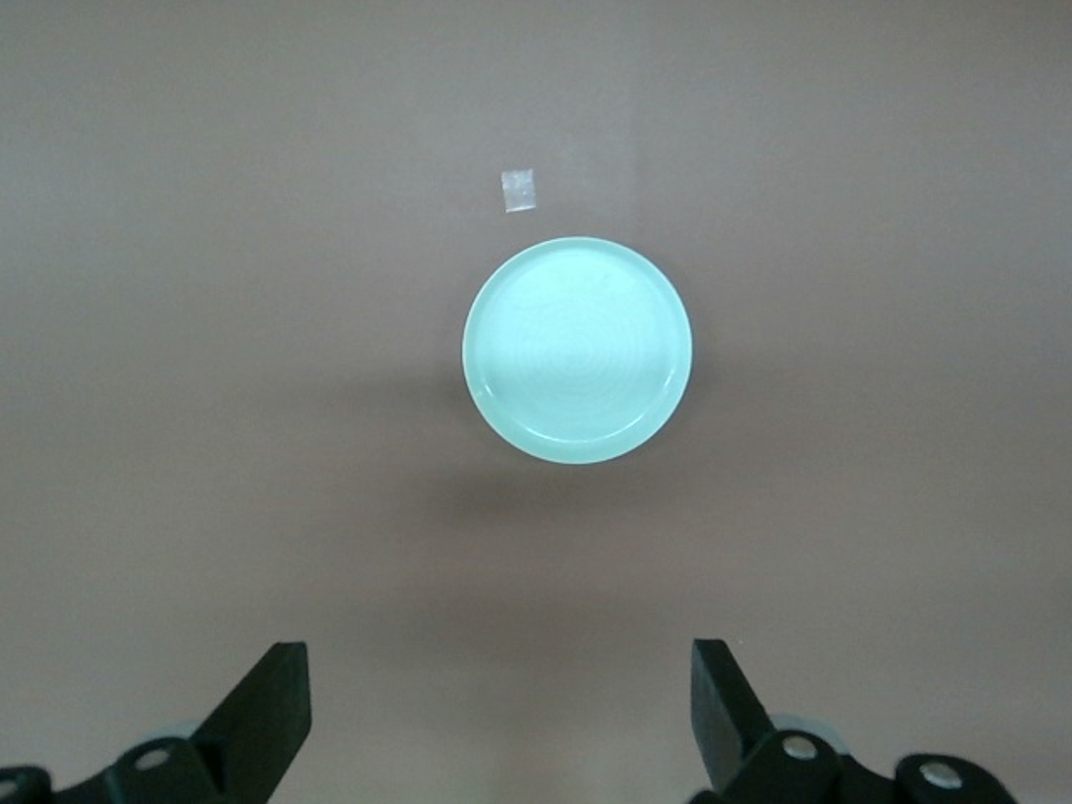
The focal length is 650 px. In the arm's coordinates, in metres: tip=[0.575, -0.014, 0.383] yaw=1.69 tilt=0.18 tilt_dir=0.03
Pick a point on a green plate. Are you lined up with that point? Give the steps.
Green plate: pixel (578, 339)
Spot straight below the gripper: (535, 362)
Offset right in the picture ≈ 0.036 m
Offset up in the picture ≈ 0.019 m
Picture right, in the arm's axes = (cos(yaw), sin(yaw)) = (cos(1.69), sin(1.69)) = (-0.119, 0.993)
Picture up, in the arm's axes = (-sin(yaw), cos(yaw)) = (-0.993, -0.119)
Move = offset right * picture right + offset up * picture up = 0.036 * (-0.119, 0.993) + 0.019 * (-0.993, -0.119) = (-0.023, 0.033) m
New position = tip + move = (0.575, -0.014) + (-0.023, 0.033) = (0.552, 0.019) m
Length of the move = sqrt((-0.023)^2 + 0.033^2) = 0.040 m
Lined up (within 0.02 m)? 0.040 >= 0.02, so no
